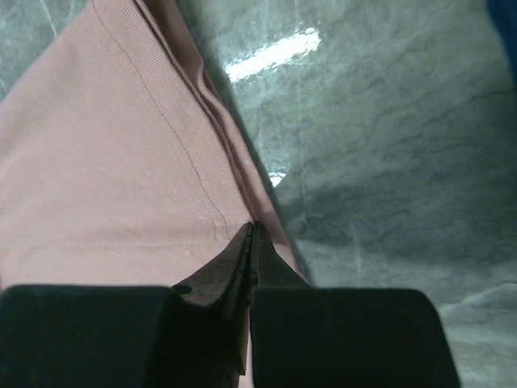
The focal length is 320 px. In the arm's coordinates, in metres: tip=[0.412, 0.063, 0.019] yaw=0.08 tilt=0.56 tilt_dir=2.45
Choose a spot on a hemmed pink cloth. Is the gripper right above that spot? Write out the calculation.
Hemmed pink cloth: at (130, 179)
Where the gripper would land: (258, 226)
Error right in the image ~ -0.076 m
Error up in the image ~ 0.011 m
Image right, in the arm's axes = (cos(yaw), sin(yaw)) = (cos(0.08), sin(0.08)) = (0.997, 0.080)
Image up, in the arm's axes = (-sin(yaw), cos(yaw)) = (-0.080, 0.997)
Move = error right * image right + error up * image up = -0.076 * (0.997, 0.080) + 0.011 * (-0.080, 0.997) = (-0.077, 0.005) m
Target = tip + move = (0.412, 0.063) + (-0.077, 0.005) = (0.335, 0.068) m
Length of the move = sqrt((-0.077)**2 + 0.005**2) = 0.077 m
Lined up (within 0.02 m)? 0.077 >= 0.02, so no
